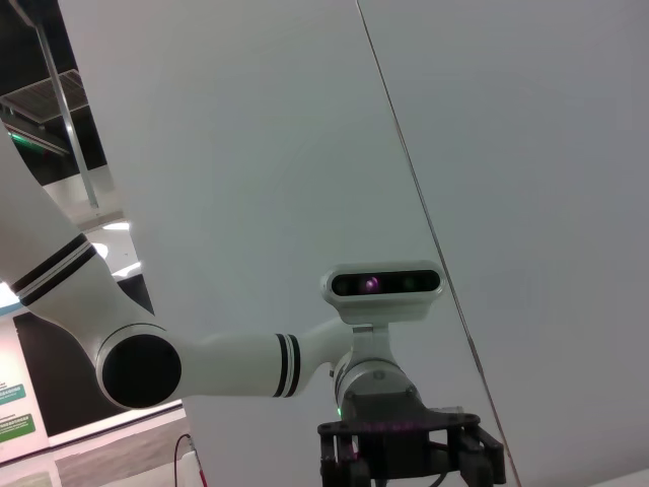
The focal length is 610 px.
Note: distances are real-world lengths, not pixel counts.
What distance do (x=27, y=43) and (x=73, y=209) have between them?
1.14m

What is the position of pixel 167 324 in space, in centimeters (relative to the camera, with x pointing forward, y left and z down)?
(81.4, 21.6, 10.5)

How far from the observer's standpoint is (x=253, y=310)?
799 mm

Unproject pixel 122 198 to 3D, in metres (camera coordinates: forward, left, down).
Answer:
(0.827, 0.280, -0.063)

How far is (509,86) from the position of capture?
2.508ft

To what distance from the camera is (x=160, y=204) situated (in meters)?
0.82

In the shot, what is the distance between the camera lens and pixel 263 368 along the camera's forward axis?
507 mm

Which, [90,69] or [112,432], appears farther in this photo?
[112,432]

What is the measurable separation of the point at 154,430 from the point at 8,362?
4.207 ft

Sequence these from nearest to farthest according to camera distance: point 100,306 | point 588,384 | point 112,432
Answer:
point 100,306
point 588,384
point 112,432

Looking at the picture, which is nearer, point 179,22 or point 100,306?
point 100,306

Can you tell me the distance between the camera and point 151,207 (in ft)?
2.69

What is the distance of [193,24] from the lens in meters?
0.82

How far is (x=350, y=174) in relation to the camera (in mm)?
786

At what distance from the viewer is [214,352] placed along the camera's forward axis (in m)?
0.48

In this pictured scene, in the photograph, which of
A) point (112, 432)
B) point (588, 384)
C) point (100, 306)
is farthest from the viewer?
point (112, 432)

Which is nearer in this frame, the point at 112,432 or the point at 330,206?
the point at 330,206

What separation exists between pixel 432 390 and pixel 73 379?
14.675 feet

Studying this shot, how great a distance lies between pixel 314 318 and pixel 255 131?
25.6 cm

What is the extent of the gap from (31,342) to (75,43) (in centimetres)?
443.6

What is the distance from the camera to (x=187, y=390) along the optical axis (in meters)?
0.46

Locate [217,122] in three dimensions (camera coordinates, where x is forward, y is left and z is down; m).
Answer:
(0.811, 0.150, -0.162)

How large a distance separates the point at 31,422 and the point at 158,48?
15.298 ft
